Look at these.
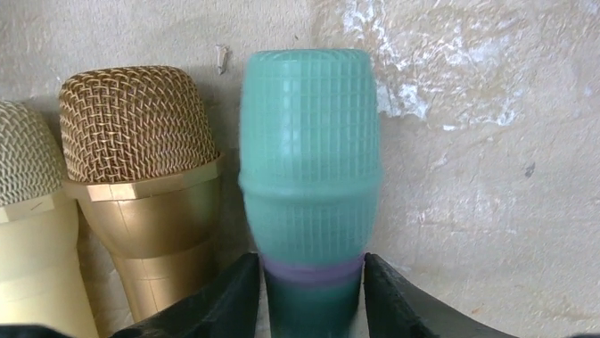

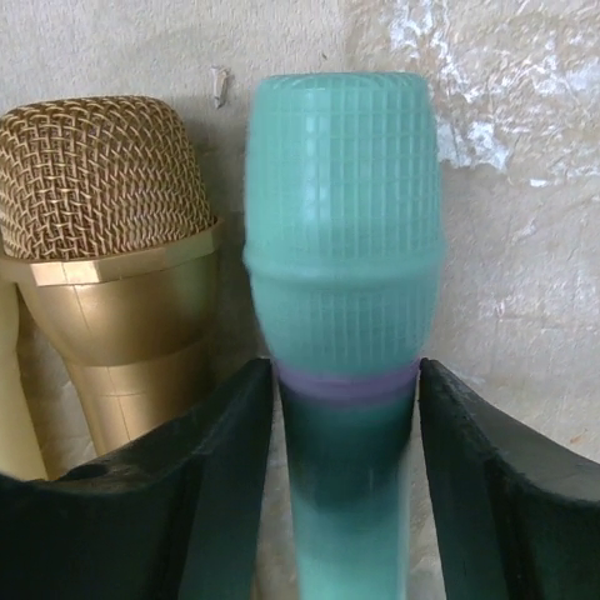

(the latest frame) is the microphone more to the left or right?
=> Left.
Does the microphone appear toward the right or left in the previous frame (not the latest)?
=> Left.
